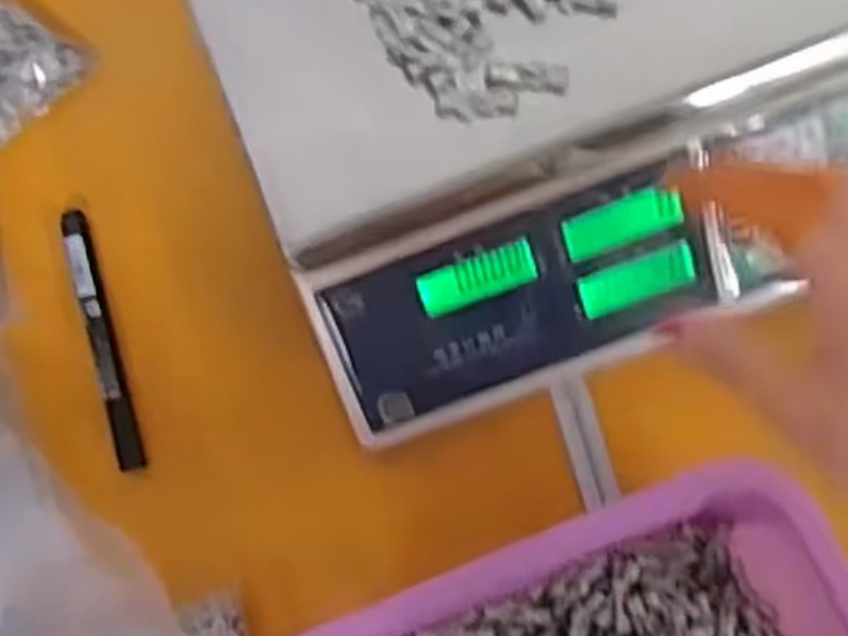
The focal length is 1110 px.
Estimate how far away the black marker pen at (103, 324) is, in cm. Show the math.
Edge pixels: (69, 209), (135, 473)
True span across the view ≈ 14.4 cm
Span in the image = √((135 − 69)² + (473 − 209)²) = 272 px
Depth = focal length × true span ÷ span in the image = 1110 × 14.4 ÷ 272 = 58.8 cm
